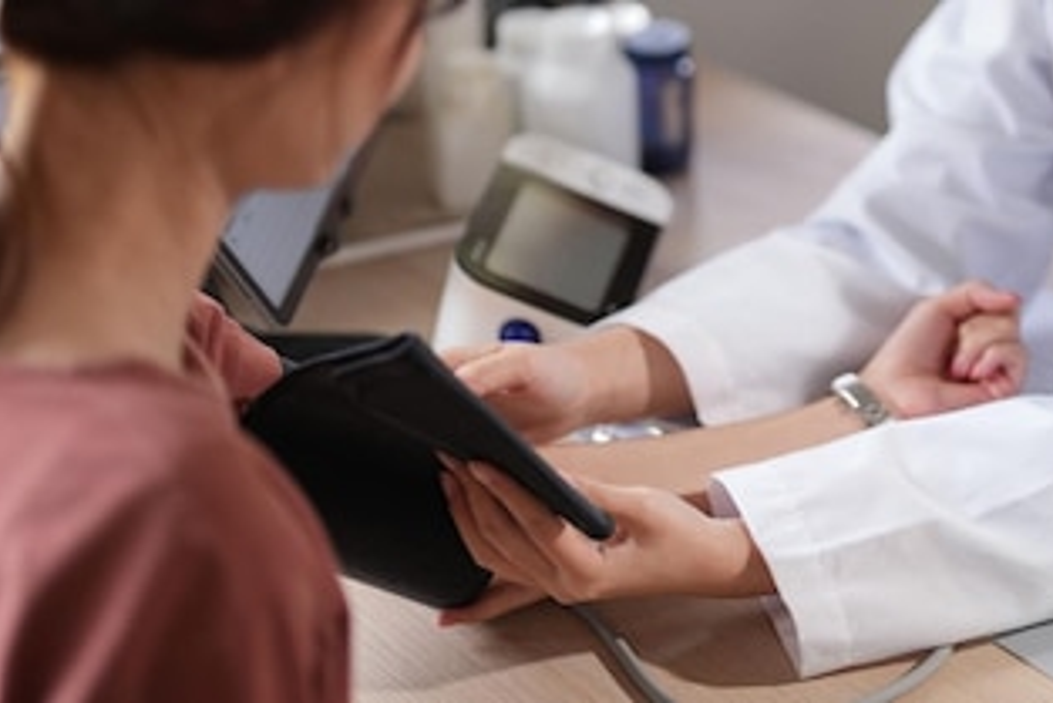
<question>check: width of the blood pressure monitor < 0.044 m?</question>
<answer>No</answer>
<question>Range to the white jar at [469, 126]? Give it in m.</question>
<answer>1.90 m</answer>
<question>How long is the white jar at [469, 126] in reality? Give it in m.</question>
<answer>0.11 m</answer>
